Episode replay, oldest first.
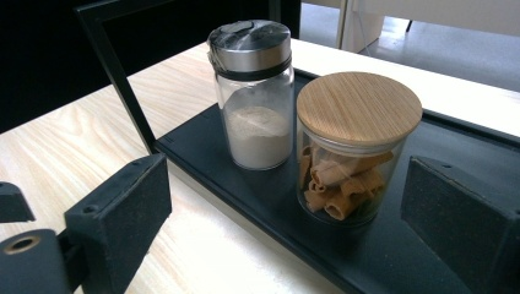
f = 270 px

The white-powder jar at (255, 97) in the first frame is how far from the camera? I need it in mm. Roughly 174 millimetres.
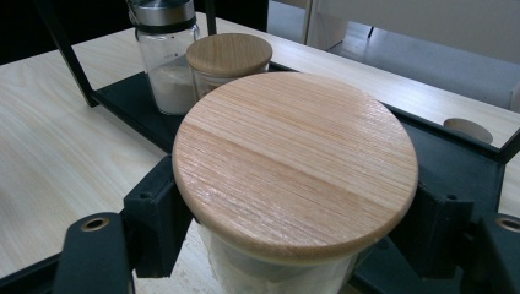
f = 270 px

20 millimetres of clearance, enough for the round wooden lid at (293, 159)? No.
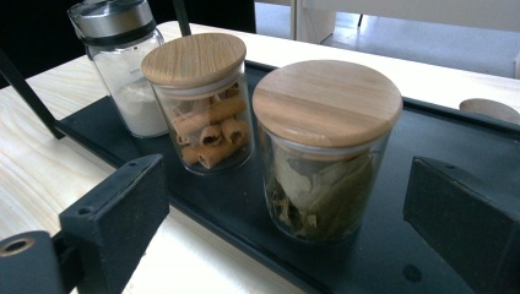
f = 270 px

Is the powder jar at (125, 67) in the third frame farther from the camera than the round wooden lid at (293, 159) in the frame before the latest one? Yes.
